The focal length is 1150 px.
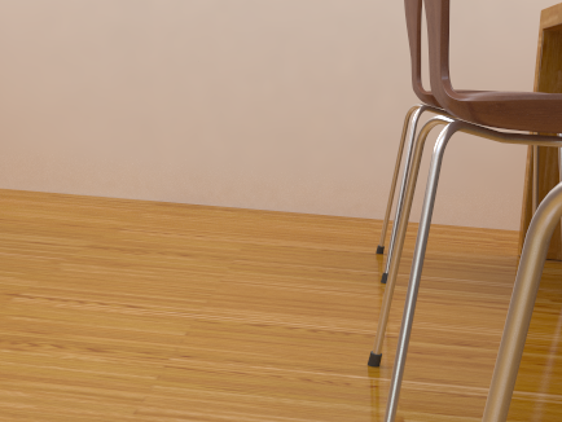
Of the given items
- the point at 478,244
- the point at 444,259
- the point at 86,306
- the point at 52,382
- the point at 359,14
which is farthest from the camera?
the point at 359,14

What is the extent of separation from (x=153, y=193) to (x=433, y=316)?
5.29ft

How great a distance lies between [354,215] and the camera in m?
3.47

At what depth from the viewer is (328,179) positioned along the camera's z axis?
346 centimetres

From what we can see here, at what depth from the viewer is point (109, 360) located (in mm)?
1551

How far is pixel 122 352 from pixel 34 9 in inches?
82.5

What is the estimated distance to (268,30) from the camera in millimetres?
3423

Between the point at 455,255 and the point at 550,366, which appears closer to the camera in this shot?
the point at 550,366

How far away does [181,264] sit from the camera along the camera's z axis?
7.79 feet

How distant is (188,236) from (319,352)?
1.14 metres

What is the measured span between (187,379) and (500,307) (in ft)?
2.87

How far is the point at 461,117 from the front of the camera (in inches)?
52.6

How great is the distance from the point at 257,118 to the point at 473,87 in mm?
642

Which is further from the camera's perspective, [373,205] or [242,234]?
[373,205]

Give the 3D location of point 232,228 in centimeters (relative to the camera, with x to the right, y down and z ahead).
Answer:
(-13, 5, 300)

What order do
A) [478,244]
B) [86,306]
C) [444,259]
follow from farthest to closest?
[478,244]
[444,259]
[86,306]

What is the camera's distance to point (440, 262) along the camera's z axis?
8.85 ft

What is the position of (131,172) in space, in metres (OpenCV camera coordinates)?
(-0.46, -0.12, 3.49)

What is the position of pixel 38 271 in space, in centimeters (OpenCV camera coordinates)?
(-46, 12, 217)

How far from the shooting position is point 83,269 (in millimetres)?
2222

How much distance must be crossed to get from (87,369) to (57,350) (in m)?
0.11

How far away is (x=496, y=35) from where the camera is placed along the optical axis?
3.39 m

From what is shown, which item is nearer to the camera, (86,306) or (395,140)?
(86,306)
